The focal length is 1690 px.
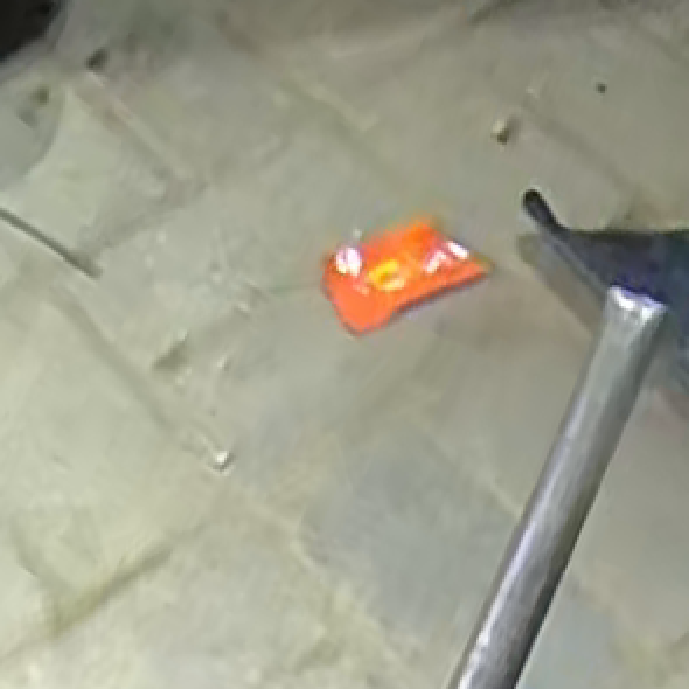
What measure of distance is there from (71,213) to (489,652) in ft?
1.720

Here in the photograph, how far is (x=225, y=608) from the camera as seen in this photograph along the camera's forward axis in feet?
2.734

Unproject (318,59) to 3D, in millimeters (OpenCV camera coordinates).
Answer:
(-16, -175, 1030)

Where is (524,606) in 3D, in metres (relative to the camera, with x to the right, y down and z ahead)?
(0.056, 0.082, 0.531)

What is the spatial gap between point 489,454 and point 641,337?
0.348 m

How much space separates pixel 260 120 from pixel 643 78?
232 millimetres

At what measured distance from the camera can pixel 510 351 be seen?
0.898 meters

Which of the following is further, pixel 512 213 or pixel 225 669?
pixel 512 213

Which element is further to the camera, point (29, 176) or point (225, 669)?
point (29, 176)

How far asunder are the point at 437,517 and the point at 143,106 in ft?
1.093

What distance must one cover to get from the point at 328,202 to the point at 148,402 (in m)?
0.161

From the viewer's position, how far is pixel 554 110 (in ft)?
3.240

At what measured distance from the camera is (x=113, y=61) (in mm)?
1043

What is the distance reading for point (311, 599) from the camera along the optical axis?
828mm

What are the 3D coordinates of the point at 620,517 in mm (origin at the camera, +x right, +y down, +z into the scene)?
(136, 85, 832)

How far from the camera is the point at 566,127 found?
980 millimetres

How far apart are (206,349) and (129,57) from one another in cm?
24.5

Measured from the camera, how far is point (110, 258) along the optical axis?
37.54 inches

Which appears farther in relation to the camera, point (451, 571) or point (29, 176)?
point (29, 176)

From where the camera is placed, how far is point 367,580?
833 millimetres

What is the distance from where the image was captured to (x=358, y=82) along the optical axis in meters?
1.018
